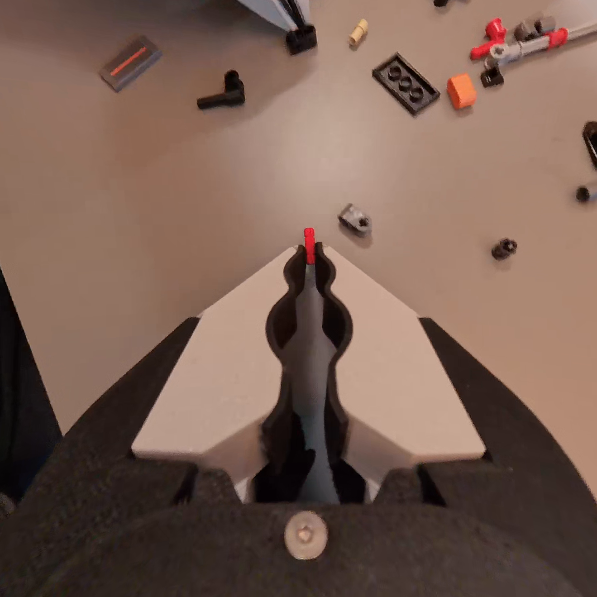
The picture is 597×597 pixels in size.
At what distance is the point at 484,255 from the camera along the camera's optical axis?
15.3 centimetres

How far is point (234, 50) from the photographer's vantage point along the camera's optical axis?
7.48 inches

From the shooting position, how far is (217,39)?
7.60 inches

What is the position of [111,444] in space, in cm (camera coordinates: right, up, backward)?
(-3.3, -2.5, -6.7)

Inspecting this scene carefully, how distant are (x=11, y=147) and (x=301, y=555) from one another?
0.787ft

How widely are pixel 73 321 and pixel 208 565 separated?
15.5cm

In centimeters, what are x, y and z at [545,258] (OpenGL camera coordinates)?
(10.4, 1.7, -14.9)

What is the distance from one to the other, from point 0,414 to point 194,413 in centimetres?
25.1

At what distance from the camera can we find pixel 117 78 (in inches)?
7.56

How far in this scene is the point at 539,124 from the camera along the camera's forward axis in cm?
16.1

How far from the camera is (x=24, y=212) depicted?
18.6 cm

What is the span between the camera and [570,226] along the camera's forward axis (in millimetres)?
150

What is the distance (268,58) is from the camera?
0.611 feet

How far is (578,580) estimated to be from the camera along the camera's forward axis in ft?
0.161

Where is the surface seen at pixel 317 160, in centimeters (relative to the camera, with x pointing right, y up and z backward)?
(1.0, 6.7, -17.2)
